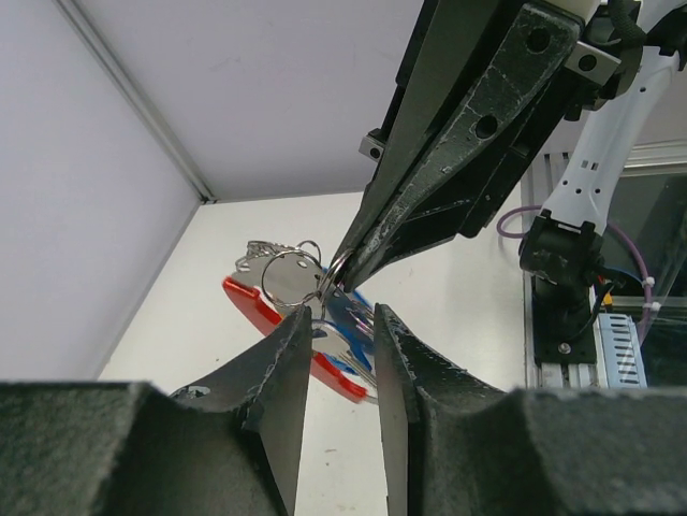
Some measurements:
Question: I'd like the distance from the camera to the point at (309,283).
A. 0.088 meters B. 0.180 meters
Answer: B.

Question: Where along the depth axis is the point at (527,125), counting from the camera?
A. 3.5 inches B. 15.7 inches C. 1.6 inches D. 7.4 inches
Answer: D.

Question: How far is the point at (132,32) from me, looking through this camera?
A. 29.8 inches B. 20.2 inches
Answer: A.

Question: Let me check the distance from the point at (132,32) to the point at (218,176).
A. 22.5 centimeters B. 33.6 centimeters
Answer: B.

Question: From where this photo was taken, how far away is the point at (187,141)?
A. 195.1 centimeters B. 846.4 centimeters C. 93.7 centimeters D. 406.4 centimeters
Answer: C.

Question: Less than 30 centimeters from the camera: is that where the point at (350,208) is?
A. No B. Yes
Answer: A.

